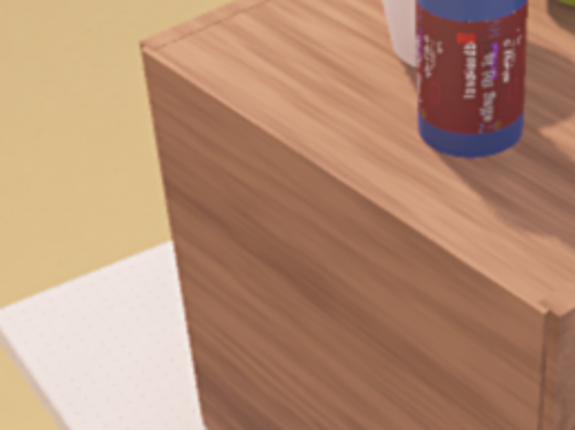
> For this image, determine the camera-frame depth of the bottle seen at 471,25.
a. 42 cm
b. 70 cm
b
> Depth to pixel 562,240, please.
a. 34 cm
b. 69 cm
b
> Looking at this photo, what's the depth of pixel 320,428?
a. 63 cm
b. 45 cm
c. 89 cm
c
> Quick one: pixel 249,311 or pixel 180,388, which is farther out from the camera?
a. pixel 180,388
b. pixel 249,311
a
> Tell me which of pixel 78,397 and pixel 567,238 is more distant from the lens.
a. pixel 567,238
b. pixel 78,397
b
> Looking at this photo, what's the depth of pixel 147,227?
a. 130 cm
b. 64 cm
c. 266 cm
c
